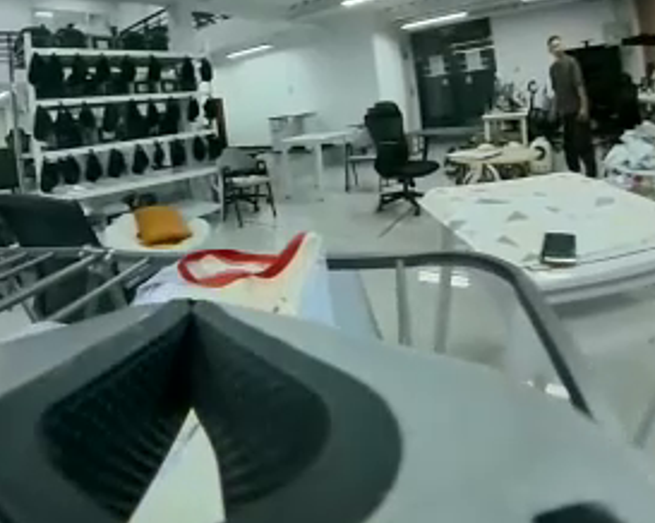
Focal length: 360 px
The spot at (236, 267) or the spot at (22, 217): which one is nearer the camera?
the spot at (236, 267)
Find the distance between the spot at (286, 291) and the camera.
483mm
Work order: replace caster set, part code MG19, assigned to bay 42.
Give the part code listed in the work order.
The part code listed is MG19.
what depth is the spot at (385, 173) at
3949mm
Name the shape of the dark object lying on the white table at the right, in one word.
Rectangular
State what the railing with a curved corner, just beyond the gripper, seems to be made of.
The railing seems to be made of metal.
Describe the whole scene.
This is a bright indoor workspace with white walls, tables, chairs and a shelf unit on the left holding rows of dark items. A person stands in the background on the right, near some cluttered equipment. In the foreground, a grey gripper reaches toward a metal rail, with a pale item that has a red loop just beyond it.
